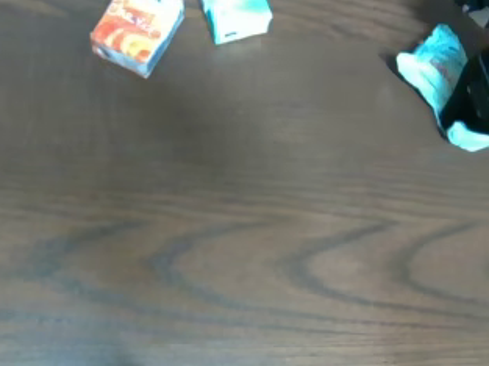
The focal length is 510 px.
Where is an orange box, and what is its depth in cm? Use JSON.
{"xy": [146, 13], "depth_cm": 42.1}
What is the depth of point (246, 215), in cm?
42.9
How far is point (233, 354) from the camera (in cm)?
40.4
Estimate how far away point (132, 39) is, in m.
0.411
